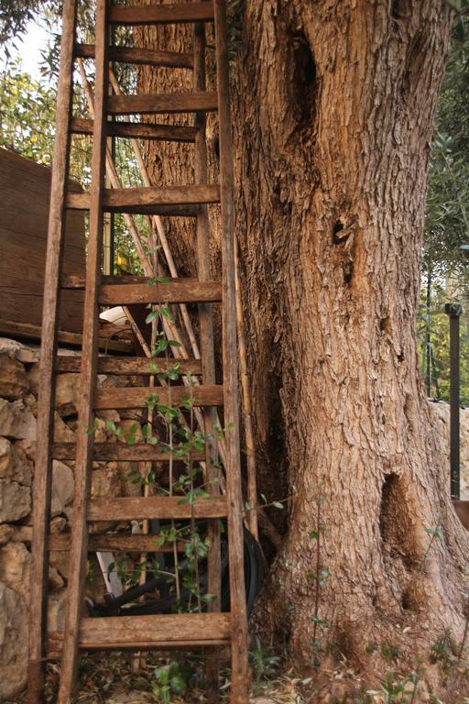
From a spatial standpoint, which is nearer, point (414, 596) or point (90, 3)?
point (414, 596)

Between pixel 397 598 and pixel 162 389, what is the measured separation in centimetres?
132

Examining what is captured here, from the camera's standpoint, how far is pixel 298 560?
277 cm

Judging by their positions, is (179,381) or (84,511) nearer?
(84,511)

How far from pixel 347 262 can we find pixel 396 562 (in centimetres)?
131

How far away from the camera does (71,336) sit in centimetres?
297

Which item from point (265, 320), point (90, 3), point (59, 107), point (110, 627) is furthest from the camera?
point (90, 3)

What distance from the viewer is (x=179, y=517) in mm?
2252

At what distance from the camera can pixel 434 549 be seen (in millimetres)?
2775

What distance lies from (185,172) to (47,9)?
72.0 inches

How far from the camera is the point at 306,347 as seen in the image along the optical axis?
2887 millimetres

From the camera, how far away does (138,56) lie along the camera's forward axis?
2637 mm

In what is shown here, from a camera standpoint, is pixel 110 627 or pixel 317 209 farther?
pixel 317 209

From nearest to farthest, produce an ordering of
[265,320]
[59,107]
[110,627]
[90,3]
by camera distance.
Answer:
[110,627] → [59,107] → [265,320] → [90,3]

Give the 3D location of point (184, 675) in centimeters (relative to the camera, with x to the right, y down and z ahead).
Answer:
(-18, 119, 236)

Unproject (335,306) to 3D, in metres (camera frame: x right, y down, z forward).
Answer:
(0.44, -0.20, 2.80)

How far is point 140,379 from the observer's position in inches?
130

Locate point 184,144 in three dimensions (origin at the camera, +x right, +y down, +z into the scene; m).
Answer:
(-0.27, -1.14, 3.50)

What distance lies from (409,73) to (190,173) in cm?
125

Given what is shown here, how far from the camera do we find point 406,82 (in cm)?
277

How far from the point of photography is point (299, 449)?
9.68ft

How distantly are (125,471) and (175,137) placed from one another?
1.53m

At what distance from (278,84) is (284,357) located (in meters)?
1.25
